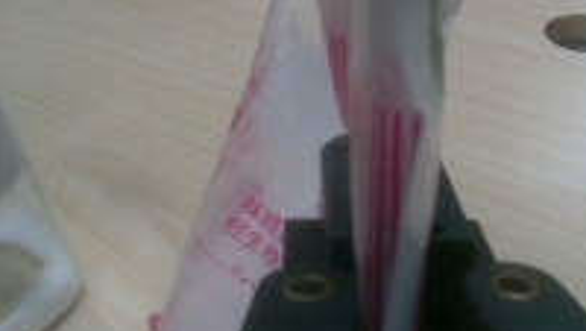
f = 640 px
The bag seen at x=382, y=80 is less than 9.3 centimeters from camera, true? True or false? True.
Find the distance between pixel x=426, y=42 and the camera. 6.7 centimeters.
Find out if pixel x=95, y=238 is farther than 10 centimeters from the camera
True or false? True.
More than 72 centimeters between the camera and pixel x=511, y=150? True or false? False.
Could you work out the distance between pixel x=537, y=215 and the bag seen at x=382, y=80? 22.4 centimeters.
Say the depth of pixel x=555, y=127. 31.3 centimeters.
